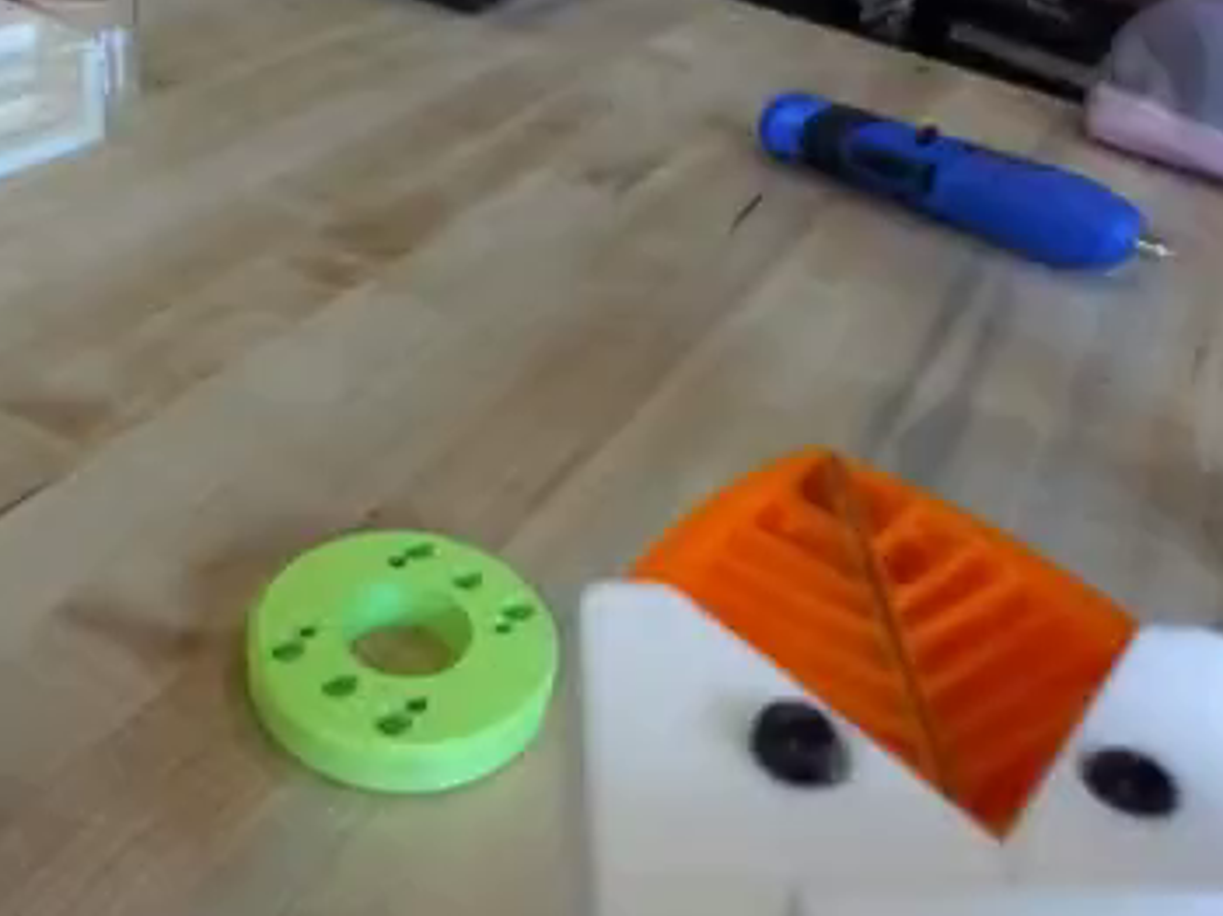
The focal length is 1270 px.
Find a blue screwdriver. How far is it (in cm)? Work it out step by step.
Pixel: (1025, 204)
Opposite edges: (761, 118), (1166, 253)
Apparent size = sqrt((1166 - 761)**2 + (253 - 118)**2) = 427 px
Actual size ~ 23.5 cm
Distance from the camera = focal length * actual size / apparent size = 1270 * 23.5 / 427 = 69.9 cm
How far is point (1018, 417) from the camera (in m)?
0.55
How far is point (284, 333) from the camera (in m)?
0.52
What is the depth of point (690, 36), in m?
0.90
